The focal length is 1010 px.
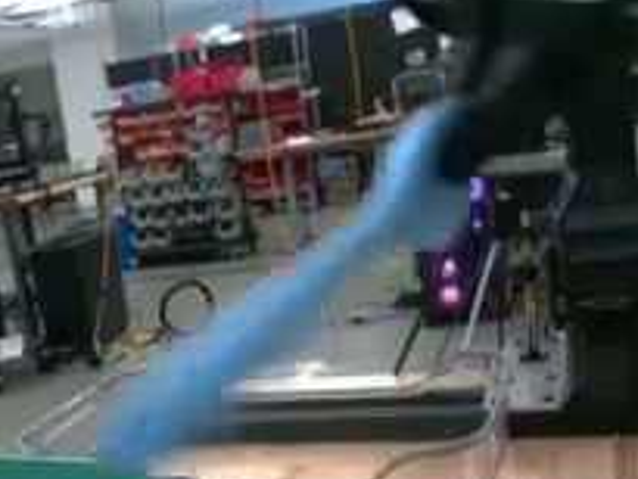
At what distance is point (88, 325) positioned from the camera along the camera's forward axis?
3740 millimetres

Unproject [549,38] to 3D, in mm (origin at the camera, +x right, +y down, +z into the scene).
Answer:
(83, -74, 416)

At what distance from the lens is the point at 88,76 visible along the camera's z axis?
5077 mm

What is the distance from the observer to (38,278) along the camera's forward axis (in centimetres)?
368.6

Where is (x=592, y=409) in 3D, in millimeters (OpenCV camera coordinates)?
(149, 97, 601)

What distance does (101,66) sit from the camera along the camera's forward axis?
5.062 m

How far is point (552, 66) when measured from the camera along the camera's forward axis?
1.379 ft

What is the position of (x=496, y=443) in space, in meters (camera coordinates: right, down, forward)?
(0.093, 0.111, 0.567)

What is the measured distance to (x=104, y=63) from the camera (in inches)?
199.70

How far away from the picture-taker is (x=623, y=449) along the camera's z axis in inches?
22.16

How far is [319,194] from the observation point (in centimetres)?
490.6

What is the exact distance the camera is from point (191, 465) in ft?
2.053
